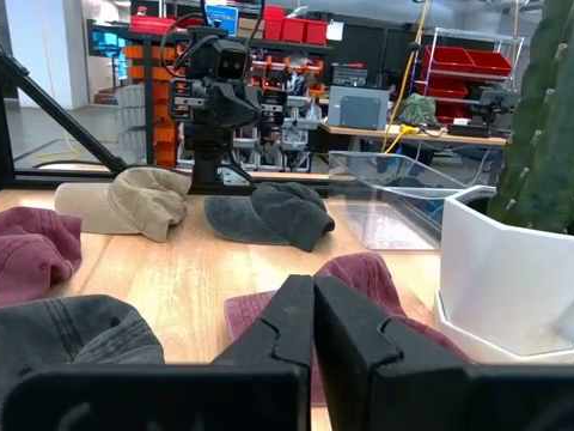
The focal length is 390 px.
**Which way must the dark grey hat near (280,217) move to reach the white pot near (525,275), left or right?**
right

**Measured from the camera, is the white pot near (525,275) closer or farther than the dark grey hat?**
closer

